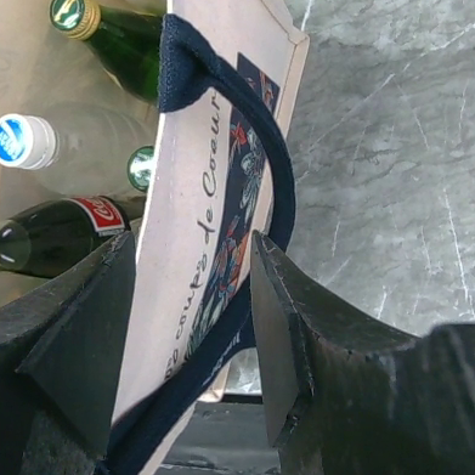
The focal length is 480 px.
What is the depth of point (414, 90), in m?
0.387
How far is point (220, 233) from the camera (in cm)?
25.7
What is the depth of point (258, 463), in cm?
42.1
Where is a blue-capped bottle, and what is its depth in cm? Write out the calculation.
Pixel: (78, 148)
Edge pixels: (58, 192), (79, 103)
Apparent size = sqrt((79 - 58)^2 + (192 - 103)^2) = 91 px
Actual size ≈ 5.9 cm
Depth = focal length * actual size / apparent size = 480 * 5.9 / 91 = 31.1 cm
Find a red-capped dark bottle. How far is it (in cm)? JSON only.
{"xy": [45, 239], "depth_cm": 28.9}
